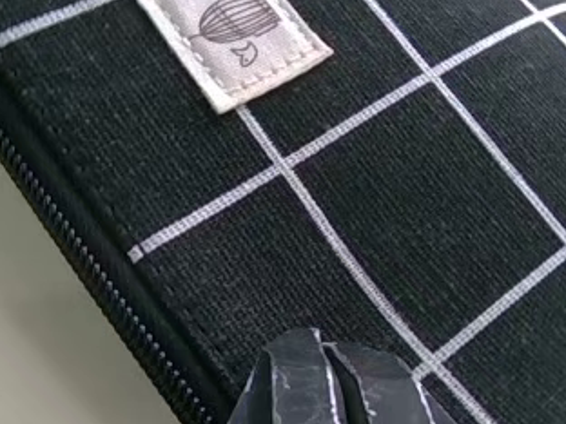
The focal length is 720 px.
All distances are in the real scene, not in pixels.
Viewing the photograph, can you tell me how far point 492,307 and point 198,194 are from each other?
5.0cm

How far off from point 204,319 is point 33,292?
0.106ft

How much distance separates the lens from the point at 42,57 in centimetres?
11.1

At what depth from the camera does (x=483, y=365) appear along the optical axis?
0.110 metres

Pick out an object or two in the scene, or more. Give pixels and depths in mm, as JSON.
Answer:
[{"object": "zipper", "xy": [102, 276], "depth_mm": 103}]

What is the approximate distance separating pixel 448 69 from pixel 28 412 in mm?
94

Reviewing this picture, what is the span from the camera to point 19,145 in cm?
10.9

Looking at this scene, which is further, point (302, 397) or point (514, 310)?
point (514, 310)

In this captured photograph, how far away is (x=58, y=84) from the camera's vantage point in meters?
0.110

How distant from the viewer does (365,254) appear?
112 millimetres

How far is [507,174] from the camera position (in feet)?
0.421

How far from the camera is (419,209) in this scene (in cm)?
11.9

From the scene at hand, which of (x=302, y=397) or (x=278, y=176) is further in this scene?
(x=278, y=176)

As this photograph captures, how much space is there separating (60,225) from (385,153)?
0.054 meters

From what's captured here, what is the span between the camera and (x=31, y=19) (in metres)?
0.114

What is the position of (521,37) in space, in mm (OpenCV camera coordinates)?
(47, -34, 145)

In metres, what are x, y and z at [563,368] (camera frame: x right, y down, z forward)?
(0.045, 0.025, 0.114)

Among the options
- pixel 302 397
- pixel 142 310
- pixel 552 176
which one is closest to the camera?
pixel 302 397
